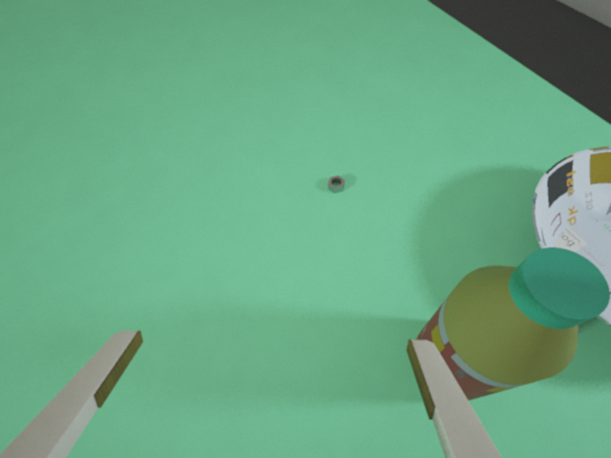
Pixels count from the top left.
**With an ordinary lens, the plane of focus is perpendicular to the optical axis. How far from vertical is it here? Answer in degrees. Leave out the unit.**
58

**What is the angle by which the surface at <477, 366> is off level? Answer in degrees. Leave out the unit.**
90

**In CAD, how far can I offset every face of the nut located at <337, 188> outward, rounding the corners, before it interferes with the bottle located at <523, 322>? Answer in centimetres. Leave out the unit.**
15

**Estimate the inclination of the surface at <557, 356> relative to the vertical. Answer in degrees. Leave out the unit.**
28

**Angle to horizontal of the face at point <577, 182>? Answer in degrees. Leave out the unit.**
54

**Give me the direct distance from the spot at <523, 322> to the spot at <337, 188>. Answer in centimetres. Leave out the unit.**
23

